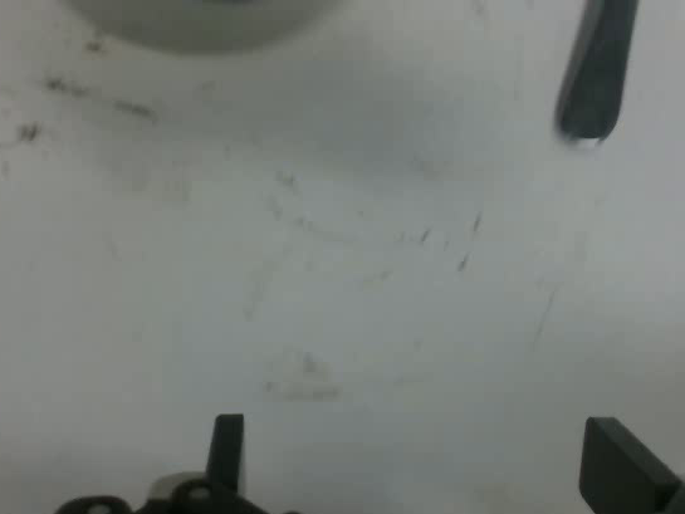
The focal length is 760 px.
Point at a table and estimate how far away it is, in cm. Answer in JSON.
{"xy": [295, 251], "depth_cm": 30.4}
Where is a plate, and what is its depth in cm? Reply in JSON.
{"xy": [196, 23], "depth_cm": 29.2}
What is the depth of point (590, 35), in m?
0.285
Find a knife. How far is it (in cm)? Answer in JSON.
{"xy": [596, 76], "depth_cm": 28.4}
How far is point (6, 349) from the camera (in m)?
0.317
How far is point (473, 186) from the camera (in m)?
0.296
